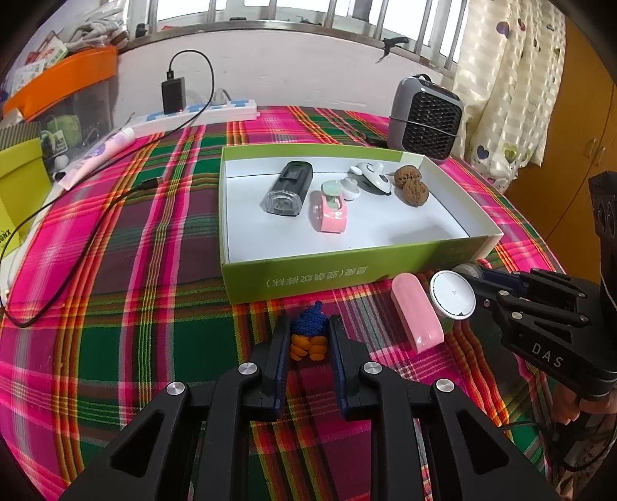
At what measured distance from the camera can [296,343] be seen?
11.2 centimetres

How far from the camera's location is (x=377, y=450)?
0.046 metres

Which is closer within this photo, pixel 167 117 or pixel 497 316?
pixel 497 316

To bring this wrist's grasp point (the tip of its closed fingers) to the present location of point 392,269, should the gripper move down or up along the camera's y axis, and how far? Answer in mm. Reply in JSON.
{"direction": "up", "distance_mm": 30}

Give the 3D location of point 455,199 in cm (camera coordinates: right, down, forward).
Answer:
(16.4, -7.0, 22.3)

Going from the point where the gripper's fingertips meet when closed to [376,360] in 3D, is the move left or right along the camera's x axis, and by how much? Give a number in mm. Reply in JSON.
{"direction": "right", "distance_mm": 39}

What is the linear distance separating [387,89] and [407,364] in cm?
68.0

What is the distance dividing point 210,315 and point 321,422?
0.084m

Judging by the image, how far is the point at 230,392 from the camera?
2.54 inches

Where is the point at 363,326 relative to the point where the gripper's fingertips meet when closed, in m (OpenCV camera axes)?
(0.033, 0.004, 0.005)

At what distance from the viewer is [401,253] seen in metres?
0.135

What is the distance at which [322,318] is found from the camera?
0.385ft

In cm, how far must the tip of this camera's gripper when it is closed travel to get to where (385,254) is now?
5.9

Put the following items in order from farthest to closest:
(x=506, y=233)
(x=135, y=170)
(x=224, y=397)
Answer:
(x=506, y=233), (x=135, y=170), (x=224, y=397)

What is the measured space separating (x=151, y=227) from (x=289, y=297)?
5.16 inches

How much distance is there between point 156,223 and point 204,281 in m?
0.082

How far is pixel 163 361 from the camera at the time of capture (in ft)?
0.339

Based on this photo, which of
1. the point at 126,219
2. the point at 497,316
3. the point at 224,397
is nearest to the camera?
the point at 224,397

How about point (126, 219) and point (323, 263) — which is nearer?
point (323, 263)

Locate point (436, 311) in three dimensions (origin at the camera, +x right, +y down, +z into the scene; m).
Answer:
(0.073, 0.028, 0.119)

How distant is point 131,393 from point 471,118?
3.077 ft

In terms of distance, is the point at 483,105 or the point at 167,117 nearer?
the point at 167,117

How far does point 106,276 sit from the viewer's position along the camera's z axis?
0.128 metres

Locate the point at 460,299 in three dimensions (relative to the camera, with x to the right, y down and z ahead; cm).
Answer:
(8.9, 2.2, 11.8)

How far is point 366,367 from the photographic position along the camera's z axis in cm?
7.7

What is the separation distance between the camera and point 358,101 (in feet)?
1.715

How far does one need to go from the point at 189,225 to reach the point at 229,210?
0.114ft
